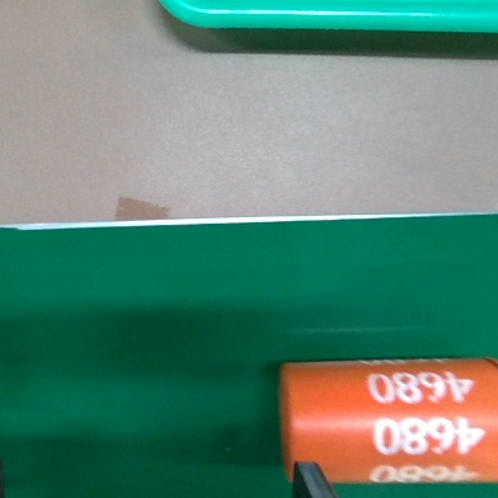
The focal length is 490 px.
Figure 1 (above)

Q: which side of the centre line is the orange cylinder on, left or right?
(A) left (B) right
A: (B) right
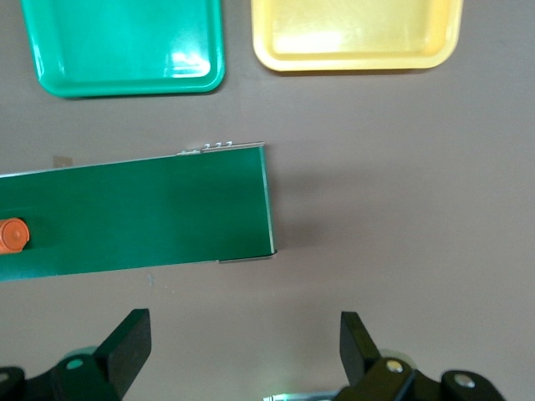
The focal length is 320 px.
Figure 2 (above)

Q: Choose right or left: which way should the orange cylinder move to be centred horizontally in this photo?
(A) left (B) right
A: (B) right
